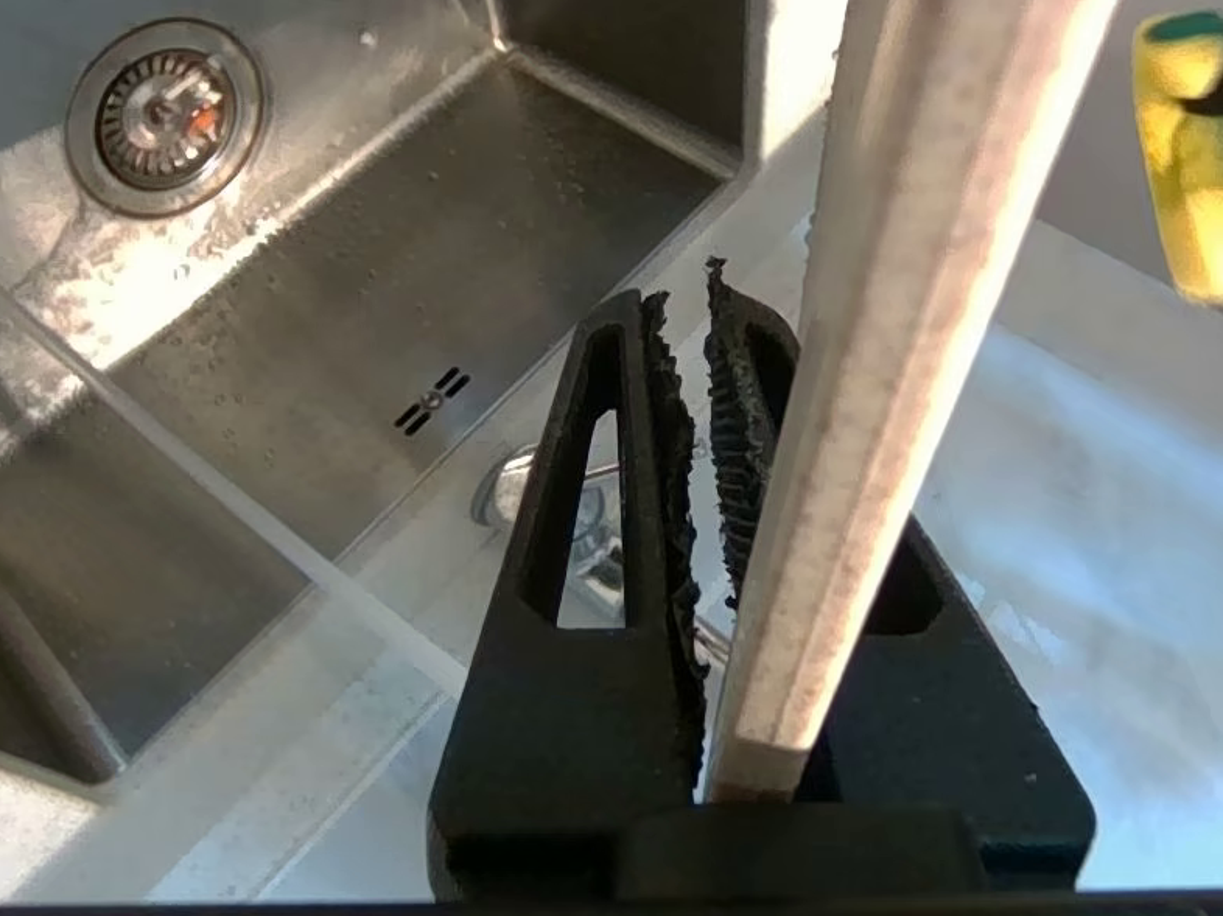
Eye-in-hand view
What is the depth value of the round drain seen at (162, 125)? Looks like 54.9 centimeters.
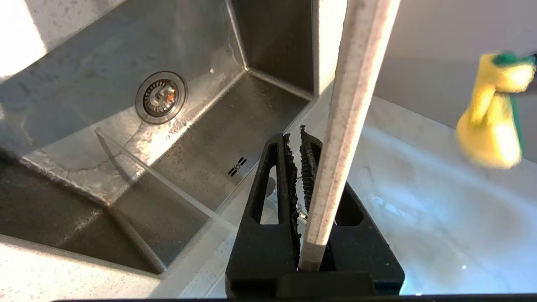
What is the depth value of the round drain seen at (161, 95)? Looks like 55.5 centimeters.
